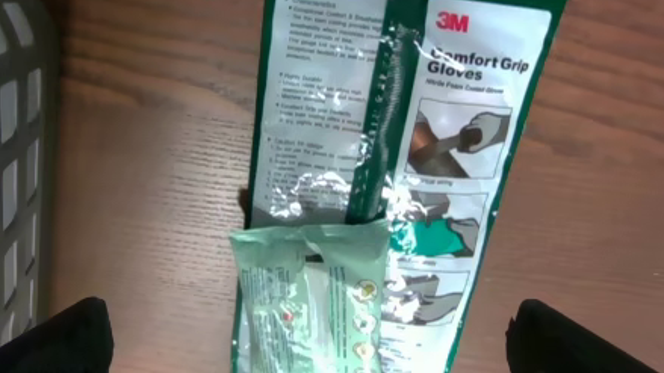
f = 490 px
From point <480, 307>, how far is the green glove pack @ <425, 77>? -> roughly 15.4cm
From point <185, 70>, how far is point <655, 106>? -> roughly 24.5cm
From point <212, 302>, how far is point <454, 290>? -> roughly 14.3cm
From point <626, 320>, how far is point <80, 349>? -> roughly 33.3cm
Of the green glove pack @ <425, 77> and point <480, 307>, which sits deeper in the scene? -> point <480, 307>
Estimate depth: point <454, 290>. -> roughly 28.8cm
